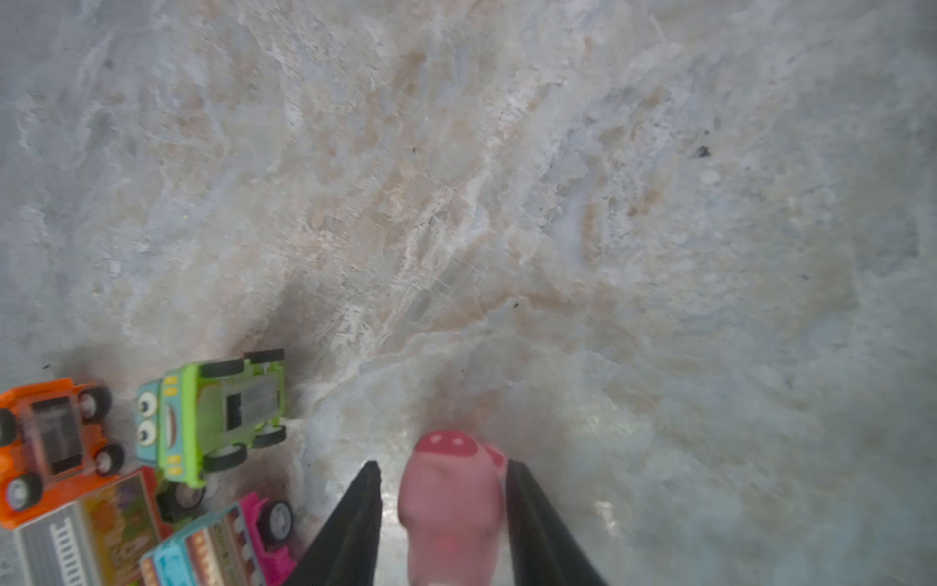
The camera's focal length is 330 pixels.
The green truck at (213,410) lies to the gripper's left.
Aligning the fingers with the green truck at (213,410), as seen in the wrist camera, takes a vertical move of 1.9 cm up.
The remaining forward travel before the fingers are even with the green truck at (213,410) is 0.7 cm.
